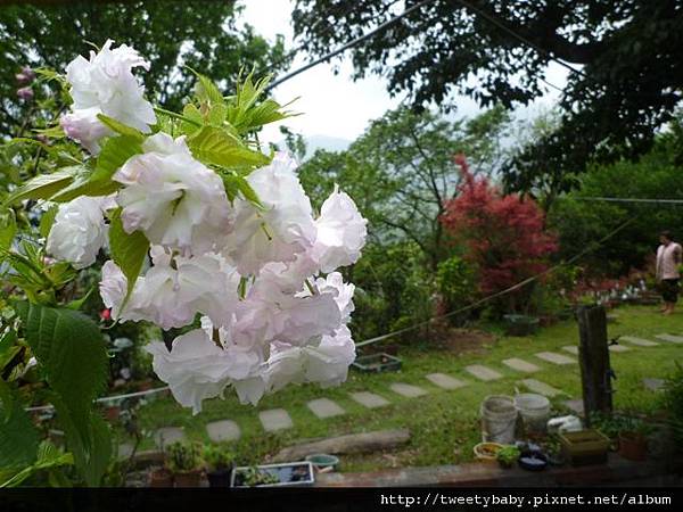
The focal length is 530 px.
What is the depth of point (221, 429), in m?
3.41
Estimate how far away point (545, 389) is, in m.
3.77
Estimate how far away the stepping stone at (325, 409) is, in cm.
371.6
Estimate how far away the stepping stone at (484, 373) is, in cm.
412.5
